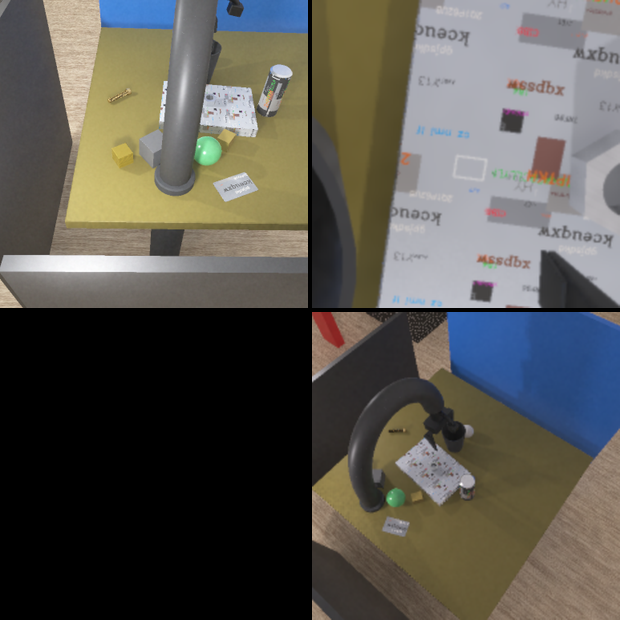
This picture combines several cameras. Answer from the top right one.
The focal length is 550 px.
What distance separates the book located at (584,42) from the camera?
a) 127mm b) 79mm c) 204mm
c) 204mm

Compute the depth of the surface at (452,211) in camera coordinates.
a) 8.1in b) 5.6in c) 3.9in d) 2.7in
a) 8.1in

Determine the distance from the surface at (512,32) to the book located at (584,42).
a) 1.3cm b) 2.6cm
b) 2.6cm

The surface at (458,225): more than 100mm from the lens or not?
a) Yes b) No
a) Yes

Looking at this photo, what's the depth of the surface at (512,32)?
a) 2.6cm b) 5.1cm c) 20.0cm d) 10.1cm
c) 20.0cm

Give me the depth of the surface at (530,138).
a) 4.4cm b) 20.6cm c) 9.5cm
b) 20.6cm

